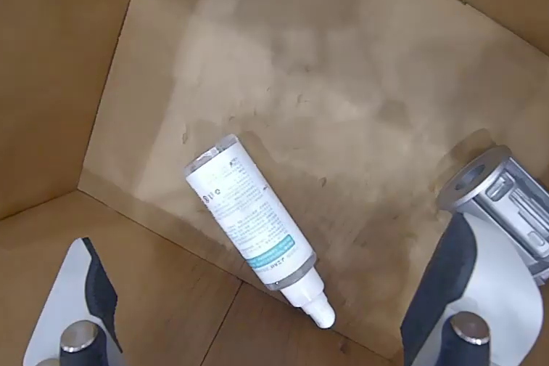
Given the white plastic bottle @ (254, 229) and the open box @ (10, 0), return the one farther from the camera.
The white plastic bottle.
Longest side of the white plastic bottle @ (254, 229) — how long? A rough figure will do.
Around 14 cm.
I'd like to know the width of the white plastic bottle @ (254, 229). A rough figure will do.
Around 4 cm.
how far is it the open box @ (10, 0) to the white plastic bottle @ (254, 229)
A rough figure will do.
Around 16 cm.
